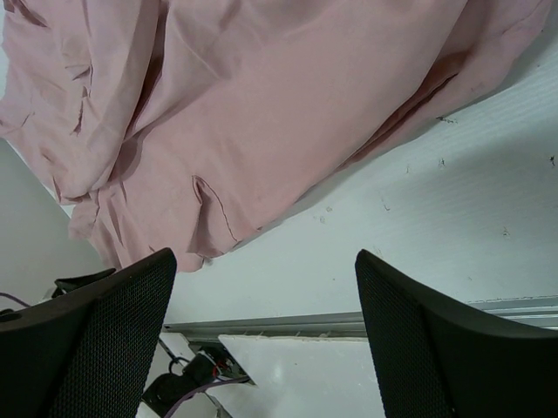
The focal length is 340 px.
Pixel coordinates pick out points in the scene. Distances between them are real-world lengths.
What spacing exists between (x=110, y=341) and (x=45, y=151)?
0.620 metres

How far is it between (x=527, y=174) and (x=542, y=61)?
0.056 metres

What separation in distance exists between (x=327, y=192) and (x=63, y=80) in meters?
0.360

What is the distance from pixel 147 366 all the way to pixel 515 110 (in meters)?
0.197

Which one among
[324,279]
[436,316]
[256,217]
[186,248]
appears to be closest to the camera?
[436,316]

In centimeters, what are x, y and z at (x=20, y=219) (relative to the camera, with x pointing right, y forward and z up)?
(-64.8, 84.5, -1.4)

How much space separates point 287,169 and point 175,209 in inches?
7.89

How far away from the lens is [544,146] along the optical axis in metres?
0.165

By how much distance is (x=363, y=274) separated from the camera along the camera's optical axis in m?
0.134

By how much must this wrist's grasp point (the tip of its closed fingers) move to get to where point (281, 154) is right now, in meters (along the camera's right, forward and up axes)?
(0.008, 0.091, 0.059)

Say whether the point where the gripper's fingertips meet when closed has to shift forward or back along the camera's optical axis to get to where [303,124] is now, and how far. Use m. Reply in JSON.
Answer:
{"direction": "forward", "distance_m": 0.062}

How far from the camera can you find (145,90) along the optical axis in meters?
0.315

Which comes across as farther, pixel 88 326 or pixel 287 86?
pixel 287 86

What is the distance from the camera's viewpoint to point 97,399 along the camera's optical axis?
85 millimetres

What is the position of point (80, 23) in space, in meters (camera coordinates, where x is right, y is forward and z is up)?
(-0.154, 0.261, 0.148)

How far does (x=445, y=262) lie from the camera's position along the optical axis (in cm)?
23.8

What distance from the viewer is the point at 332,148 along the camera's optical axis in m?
0.195

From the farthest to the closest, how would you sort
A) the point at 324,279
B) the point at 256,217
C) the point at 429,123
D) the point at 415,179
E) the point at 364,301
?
the point at 324,279
the point at 256,217
the point at 415,179
the point at 429,123
the point at 364,301

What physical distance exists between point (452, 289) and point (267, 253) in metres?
0.189

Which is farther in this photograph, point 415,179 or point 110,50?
point 110,50

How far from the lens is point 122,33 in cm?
23.8

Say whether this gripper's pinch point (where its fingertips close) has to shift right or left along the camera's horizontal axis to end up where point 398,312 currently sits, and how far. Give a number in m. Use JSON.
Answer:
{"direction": "right", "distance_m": 0.040}

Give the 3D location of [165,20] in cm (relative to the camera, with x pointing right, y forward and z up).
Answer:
(-8.2, 24.2, 13.9)

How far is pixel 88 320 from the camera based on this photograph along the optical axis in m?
0.080

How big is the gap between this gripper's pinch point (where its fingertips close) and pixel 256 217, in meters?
0.141

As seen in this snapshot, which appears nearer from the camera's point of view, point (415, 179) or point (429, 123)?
point (429, 123)

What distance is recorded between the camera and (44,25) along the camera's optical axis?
0.365 m
